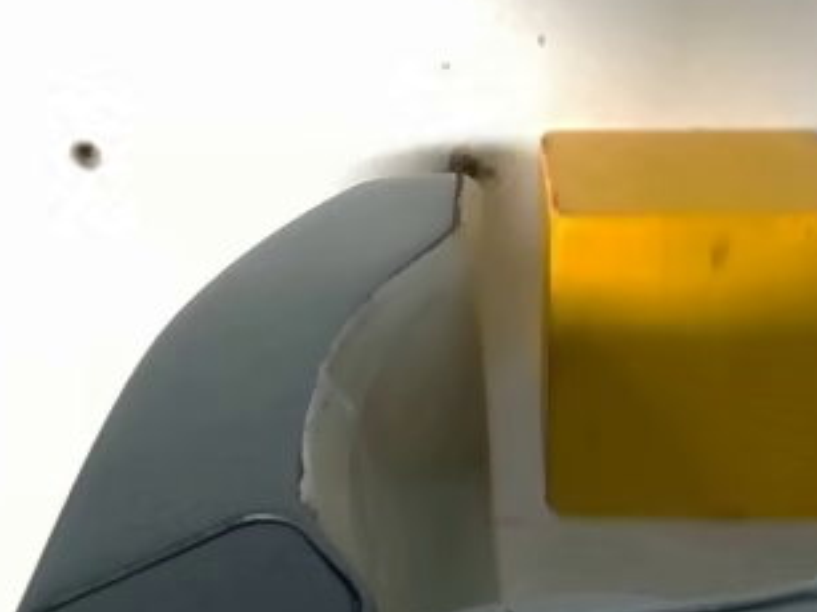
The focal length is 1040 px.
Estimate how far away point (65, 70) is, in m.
0.153
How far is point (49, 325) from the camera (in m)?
0.169
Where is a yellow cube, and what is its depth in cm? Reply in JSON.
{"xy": [725, 267], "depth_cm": 12.1}
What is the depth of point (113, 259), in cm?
16.4
